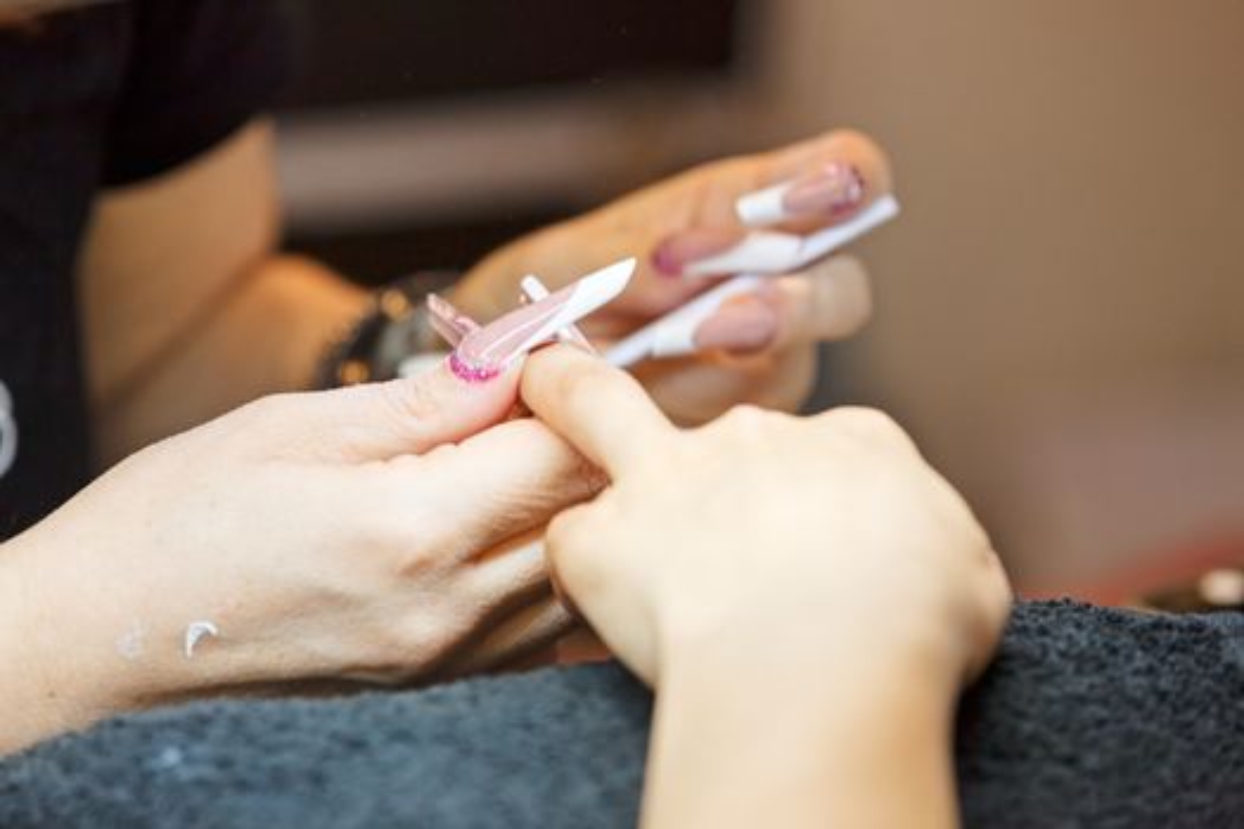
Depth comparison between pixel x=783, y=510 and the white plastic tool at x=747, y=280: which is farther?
the white plastic tool at x=747, y=280

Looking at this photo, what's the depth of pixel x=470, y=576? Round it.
58cm

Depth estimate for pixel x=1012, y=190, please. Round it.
95cm

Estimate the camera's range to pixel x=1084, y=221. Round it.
94cm

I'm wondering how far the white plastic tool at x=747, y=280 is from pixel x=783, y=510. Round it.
21cm

